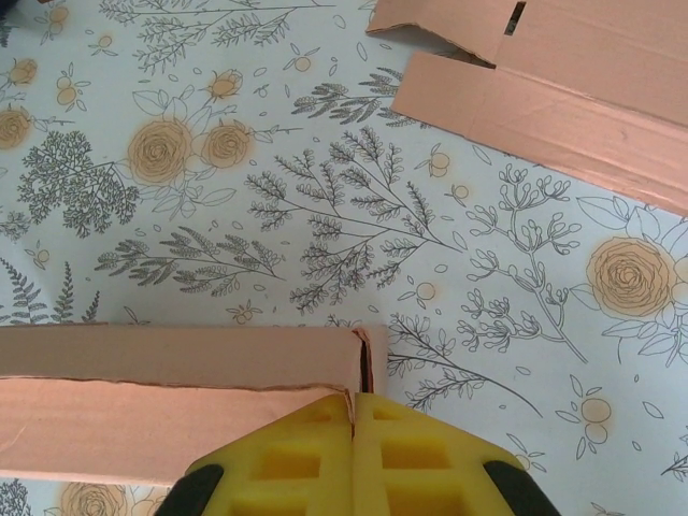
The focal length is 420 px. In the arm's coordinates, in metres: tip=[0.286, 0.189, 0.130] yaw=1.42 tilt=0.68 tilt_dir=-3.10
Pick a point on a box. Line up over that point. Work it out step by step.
Box: at (162, 430)
Going straight down, the gripper lands at: (385, 382)
Gap right in the picture ≈ -0.049 m
Gap up in the picture ≈ -0.004 m
Picture right, in the arm's axes = (cos(yaw), sin(yaw)) = (cos(1.42), sin(1.42)) = (0.150, 0.989)
Picture up, in the arm's axes = (-sin(yaw), cos(yaw)) = (-0.989, 0.150)
Move = gap right · picture right + gap up · picture up = -0.049 · (0.150, 0.989) + (-0.004) · (-0.989, 0.150) = (-0.003, -0.049) m
Goal = tip + move = (0.286, 0.189) + (-0.003, -0.049) = (0.283, 0.140) m
Distance to move = √((-0.003)² + (-0.049)²) = 0.049 m
Lined up before moving (within 0.02 m)? 0.049 ≥ 0.02, so no
